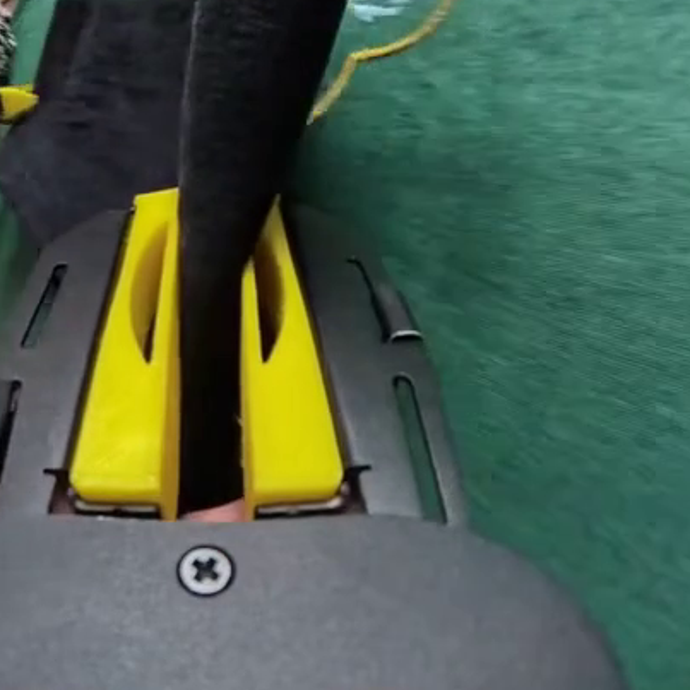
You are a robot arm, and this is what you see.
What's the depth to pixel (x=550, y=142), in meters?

0.183 meters

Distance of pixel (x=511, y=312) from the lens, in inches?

7.7 inches

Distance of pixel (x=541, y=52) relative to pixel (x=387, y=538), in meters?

0.207 meters

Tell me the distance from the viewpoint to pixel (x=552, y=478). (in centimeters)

18.3 centimeters

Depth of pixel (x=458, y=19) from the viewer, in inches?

8.1 inches

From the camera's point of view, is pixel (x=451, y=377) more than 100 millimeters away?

yes

